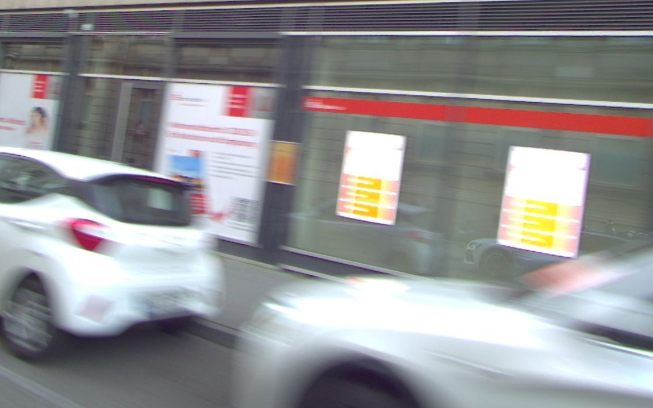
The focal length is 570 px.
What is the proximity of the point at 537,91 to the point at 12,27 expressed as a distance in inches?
426

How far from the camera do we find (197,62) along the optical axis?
1187cm

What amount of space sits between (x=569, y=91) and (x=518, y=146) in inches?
36.2

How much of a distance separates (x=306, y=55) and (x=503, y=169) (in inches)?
129

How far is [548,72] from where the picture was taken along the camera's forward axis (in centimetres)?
750

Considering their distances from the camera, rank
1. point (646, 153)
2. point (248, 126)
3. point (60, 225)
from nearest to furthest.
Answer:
point (60, 225), point (646, 153), point (248, 126)

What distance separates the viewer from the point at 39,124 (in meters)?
11.3

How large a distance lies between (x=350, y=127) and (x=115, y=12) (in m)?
5.20

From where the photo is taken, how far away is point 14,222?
428 cm

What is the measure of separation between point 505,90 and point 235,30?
4.30 meters

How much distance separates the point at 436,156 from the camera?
8186 mm

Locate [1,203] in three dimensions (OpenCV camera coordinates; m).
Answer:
(-2.66, 0.00, 4.54)

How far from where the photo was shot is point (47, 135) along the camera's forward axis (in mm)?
11206

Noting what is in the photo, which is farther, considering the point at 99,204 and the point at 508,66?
the point at 508,66

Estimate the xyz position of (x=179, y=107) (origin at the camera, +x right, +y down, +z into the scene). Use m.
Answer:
(-2.53, -1.61, 9.60)

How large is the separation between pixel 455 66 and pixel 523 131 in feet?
4.36

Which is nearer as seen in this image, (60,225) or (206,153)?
(60,225)

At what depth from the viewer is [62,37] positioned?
35.9 feet

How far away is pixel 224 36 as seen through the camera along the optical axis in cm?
901

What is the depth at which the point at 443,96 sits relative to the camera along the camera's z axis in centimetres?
748

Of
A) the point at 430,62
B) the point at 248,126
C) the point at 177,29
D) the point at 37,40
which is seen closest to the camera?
the point at 430,62

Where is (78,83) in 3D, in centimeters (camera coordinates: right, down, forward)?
(-489, -228, 1088)

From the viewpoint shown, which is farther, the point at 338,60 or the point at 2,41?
the point at 2,41
